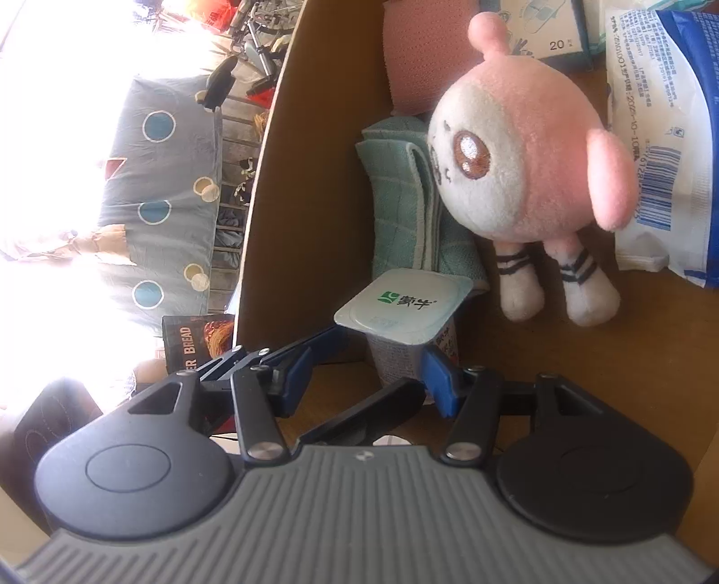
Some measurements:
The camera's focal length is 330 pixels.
- Looking at this photo, is the spot at (78,301) farther from the camera than the spot at (282,314)?
A. Yes B. No
- A.
- What's the z-distance of the spot at (597,86) from the camera?
A. 0.07 m B. 0.22 m C. 0.12 m
- C.
- What's the camera's distance to the spot at (166,210)?
A. 0.61 m B. 1.09 m C. 1.95 m D. 3.48 m
- C.
- Any idea how far the spot at (166,210) is from the spot at (597,86)?
A. 1.54 m B. 1.01 m C. 2.36 m
- C.
- So how far away from us is the spot at (150,215) in this picture?
A. 1.89 m B. 3.02 m
- A.
- Compute the depth of the spot at (142,269) in camera coordinates.
A. 5.52 m B. 1.94 m C. 3.27 m D. 9.31 m
- B.
- Where along the depth axis is the spot at (227,119), counting from the camera?
A. 2.08 m B. 4.14 m
- A.
- How long would a straight line from the spot at (282,314) to the spot at (142,269) be?
A. 2.25 m B. 4.48 m
- A.
